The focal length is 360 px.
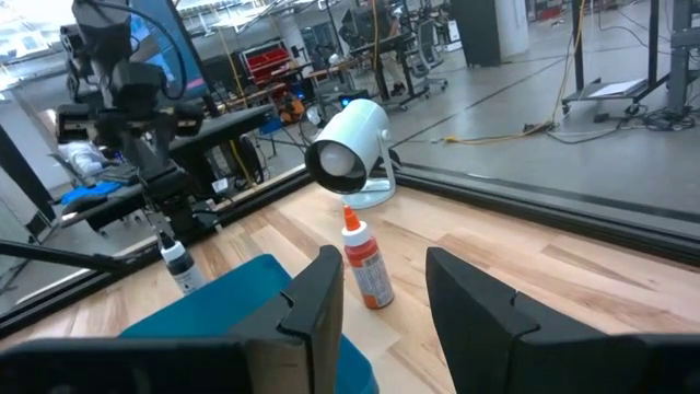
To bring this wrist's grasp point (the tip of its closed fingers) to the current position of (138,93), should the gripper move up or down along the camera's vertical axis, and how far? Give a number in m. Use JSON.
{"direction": "up", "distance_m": 0.165}

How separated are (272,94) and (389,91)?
145.6cm

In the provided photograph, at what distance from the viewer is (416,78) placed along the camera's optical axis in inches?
180.35

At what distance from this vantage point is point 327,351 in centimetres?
7.7

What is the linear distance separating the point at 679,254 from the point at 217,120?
146.3 cm

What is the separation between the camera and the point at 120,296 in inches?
24.16

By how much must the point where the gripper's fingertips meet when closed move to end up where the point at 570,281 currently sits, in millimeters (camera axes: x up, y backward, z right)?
(-62, -235, 204)

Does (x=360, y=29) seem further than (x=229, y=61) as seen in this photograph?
Yes

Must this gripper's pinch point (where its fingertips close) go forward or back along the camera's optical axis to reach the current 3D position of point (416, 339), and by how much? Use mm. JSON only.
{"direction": "forward", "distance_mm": 230}

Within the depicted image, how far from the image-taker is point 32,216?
372.7cm

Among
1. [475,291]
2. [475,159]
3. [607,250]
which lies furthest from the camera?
[475,159]

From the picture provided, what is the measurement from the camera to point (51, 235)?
3357mm

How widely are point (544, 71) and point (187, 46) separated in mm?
4249

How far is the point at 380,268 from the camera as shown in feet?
1.229

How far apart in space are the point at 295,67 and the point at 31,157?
9.904ft

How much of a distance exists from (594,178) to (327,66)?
10.083 feet

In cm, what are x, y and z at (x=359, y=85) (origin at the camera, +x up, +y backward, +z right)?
(139.0, -436.0, 10.0)

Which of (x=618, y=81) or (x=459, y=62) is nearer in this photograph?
(x=618, y=81)

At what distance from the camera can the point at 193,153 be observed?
126.3cm

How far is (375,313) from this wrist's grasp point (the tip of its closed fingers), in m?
0.298

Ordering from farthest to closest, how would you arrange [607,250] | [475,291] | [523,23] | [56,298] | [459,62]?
[459,62]
[523,23]
[56,298]
[607,250]
[475,291]

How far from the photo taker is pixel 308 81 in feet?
14.031

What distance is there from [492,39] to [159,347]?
197.68 inches

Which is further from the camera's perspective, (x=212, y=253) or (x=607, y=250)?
(x=212, y=253)

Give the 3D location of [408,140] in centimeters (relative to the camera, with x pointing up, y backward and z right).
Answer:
(59.9, -363.8, 58.6)

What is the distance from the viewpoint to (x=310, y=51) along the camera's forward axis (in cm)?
412.6

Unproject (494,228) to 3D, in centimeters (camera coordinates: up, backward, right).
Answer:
(-3.7, -46.1, 18.7)
